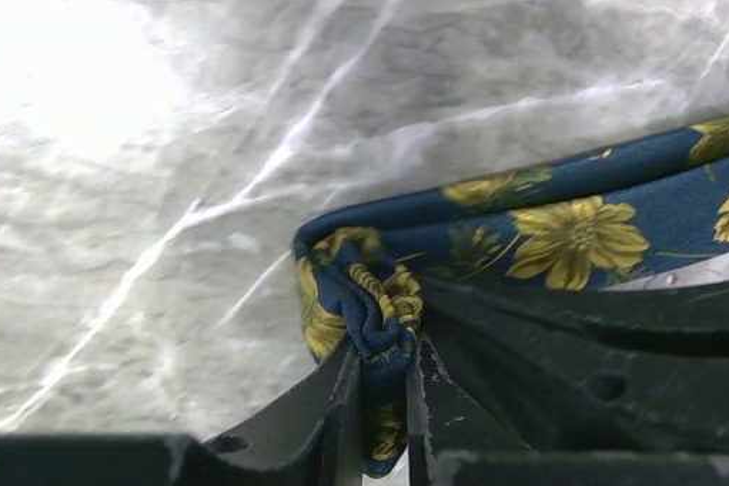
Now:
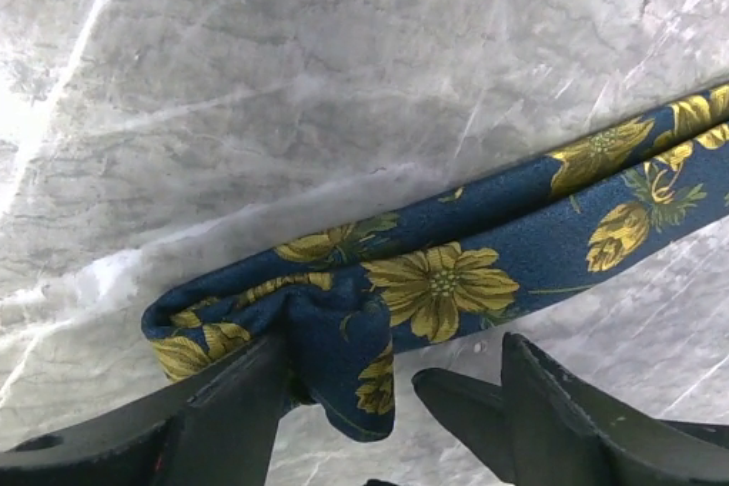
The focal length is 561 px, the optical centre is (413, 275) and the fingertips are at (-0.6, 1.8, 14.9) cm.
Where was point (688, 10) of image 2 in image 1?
out of view
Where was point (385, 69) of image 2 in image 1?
out of view
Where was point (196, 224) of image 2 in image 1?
[483, 108]
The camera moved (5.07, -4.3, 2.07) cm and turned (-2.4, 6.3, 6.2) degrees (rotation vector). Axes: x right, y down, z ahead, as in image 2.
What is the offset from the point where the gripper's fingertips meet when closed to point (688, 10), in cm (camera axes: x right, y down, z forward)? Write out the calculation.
In image 1: out of view, so can't triangulate
Depth by eye ≈ 16.0 cm
Right of the camera ≈ 8.0 cm
Down from the camera ≈ -7.7 cm
From the fingertips = (right, down, depth) − fingertips = (8.0, -7.7, 16.0) − (-0.6, 1.8, 14.9) = (8.6, -9.5, 1.1) cm
Would the fingertips close on that exact spot? no
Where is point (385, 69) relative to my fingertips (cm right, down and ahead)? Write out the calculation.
In image 1: out of view, so can't triangulate
Depth by eye ≈ 13.6 cm
Right of the camera = (x − centre x) × depth ÷ focal length = (385 − 413) × 13.6 ÷ 561 = -0.7 cm
Down from the camera = (y − centre y) × depth ÷ focal length = (69 − 275) × 13.6 ÷ 561 = -5.0 cm
From the fingertips = (right, down, depth) − fingertips = (-0.7, -5.0, 13.6) − (-0.6, 1.8, 14.9) = (-0.1, -6.8, -1.3) cm
Would the fingertips close on that exact spot? no
